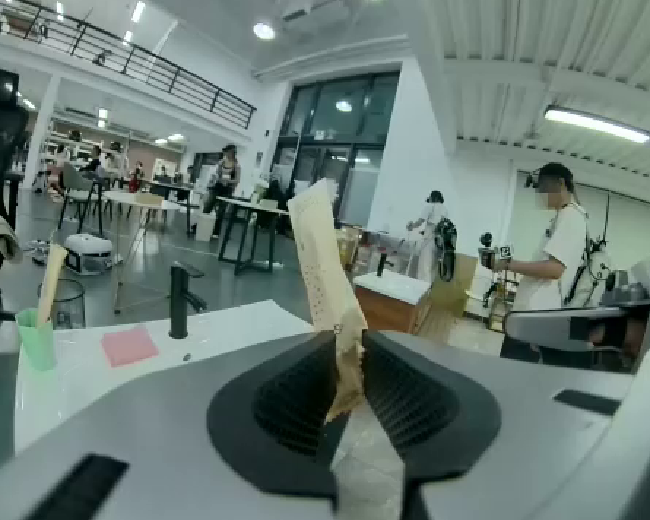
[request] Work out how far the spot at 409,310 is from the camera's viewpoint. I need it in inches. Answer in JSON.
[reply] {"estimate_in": 49.0}
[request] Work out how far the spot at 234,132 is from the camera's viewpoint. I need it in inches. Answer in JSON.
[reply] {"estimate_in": 212.4}
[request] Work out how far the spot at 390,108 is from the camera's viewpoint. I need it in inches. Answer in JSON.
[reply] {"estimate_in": 154.5}
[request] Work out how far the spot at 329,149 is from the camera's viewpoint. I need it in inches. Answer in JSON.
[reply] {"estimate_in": 187.9}
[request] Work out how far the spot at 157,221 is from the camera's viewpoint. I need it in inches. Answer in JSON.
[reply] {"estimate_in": 135.1}
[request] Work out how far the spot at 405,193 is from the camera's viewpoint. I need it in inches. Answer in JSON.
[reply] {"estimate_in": 140.7}
